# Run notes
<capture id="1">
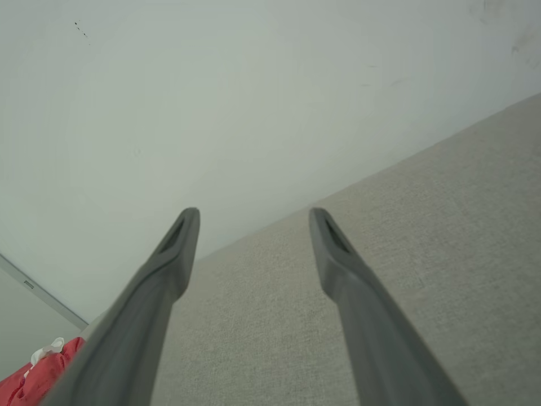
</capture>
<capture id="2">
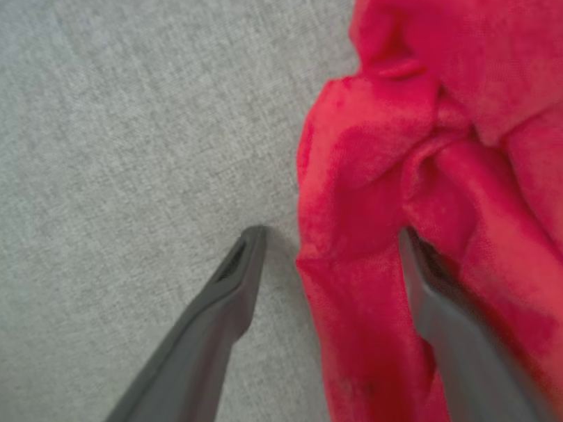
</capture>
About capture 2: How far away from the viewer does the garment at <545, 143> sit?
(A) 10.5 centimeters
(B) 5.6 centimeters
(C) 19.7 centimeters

(B)

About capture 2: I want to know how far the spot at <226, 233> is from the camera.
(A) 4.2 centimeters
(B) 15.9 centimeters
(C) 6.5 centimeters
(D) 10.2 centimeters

(D)

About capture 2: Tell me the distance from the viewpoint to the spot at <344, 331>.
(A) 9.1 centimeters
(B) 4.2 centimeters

(A)

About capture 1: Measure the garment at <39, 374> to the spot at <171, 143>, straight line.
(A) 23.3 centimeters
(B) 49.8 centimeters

(B)

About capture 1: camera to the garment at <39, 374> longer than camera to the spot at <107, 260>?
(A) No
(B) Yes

(A)

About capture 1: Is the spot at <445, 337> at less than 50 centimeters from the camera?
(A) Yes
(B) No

(A)

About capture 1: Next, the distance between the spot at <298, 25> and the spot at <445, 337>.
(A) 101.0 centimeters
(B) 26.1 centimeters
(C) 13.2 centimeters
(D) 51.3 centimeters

(D)

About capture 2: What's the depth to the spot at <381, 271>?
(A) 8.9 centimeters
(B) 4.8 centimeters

(A)

